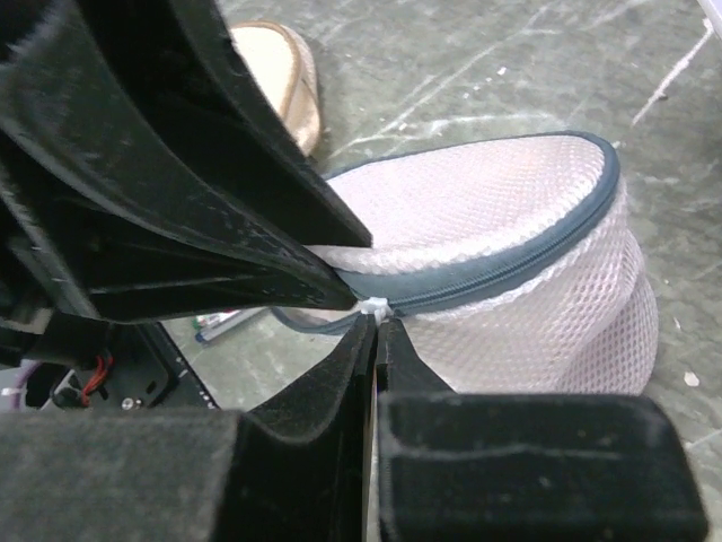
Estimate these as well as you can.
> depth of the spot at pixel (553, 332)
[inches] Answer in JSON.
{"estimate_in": 6.2}
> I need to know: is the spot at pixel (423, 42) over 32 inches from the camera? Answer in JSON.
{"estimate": false}
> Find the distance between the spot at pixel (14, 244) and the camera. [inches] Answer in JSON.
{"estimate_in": 4.8}
